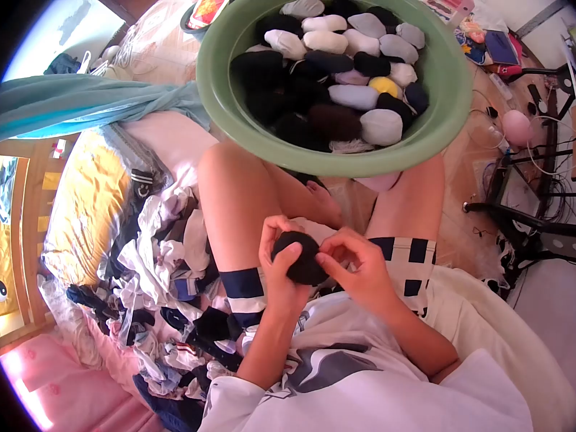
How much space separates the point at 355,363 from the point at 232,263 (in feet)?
0.885

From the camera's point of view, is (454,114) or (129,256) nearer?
(454,114)

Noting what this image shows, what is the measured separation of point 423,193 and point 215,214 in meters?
0.399

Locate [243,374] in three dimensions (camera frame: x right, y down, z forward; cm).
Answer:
(-8.6, 27.6, 31.1)

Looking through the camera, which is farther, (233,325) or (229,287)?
(233,325)

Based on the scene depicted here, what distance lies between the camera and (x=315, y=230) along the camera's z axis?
55.3cm

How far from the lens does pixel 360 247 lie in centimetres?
26.7

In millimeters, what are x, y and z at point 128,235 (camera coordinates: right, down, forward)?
(-421, 45, 471)

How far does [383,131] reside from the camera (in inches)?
12.23

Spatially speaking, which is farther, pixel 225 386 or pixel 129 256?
pixel 129 256

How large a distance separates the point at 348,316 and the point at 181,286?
37.6 cm

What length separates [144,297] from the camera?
0.554 m

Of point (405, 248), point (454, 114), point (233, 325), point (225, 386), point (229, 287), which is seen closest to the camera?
point (454, 114)

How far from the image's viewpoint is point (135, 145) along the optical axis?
512mm

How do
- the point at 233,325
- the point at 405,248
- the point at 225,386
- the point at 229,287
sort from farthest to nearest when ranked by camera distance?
the point at 233,325 → the point at 229,287 → the point at 405,248 → the point at 225,386

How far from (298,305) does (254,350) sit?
0.112 m

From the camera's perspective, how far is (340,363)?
26.1 centimetres

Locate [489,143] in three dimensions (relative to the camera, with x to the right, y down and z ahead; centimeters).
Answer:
(99.1, -38.4, 71.6)

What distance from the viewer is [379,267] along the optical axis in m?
0.256

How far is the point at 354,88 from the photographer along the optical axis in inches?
13.39

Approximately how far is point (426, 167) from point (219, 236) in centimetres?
43.8

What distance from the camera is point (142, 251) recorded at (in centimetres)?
43.4

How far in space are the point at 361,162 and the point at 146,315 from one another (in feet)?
2.369
